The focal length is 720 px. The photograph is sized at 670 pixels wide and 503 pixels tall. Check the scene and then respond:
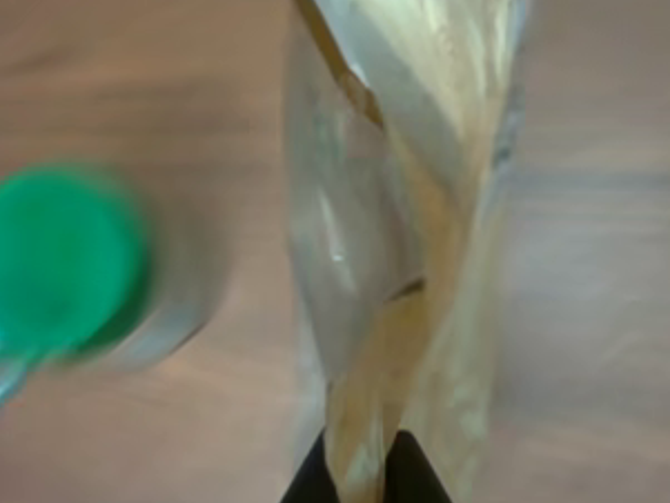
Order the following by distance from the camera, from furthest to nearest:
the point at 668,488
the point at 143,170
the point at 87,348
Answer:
1. the point at 143,170
2. the point at 668,488
3. the point at 87,348

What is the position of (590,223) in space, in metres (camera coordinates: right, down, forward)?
(0.108, -0.012, 0.300)

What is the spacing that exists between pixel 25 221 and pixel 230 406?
116 mm

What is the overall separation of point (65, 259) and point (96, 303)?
1.9 cm

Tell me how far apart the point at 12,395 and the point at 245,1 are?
20.8cm

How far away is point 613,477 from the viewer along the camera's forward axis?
0.284m

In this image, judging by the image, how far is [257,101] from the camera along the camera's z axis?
0.333m

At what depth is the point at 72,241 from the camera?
0.245m

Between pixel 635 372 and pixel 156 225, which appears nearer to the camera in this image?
pixel 635 372

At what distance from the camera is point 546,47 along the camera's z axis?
1.031 feet

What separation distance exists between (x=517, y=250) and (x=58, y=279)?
0.585 ft

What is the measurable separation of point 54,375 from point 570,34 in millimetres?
275

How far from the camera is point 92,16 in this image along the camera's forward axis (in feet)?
1.162

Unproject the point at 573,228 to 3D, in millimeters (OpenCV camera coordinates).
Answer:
(101, -10, 300)

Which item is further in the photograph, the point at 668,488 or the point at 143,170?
the point at 143,170

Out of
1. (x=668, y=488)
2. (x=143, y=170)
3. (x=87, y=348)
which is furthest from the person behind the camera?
(x=143, y=170)

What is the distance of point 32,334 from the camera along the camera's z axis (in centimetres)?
24.2

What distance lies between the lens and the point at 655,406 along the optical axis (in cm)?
28.5

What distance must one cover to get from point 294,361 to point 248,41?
0.150 metres

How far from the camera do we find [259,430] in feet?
1.016

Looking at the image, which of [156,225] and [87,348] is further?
[156,225]

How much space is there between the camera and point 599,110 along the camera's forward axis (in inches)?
12.05

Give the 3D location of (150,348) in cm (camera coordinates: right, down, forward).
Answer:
(-7.9, 4.1, 31.9)
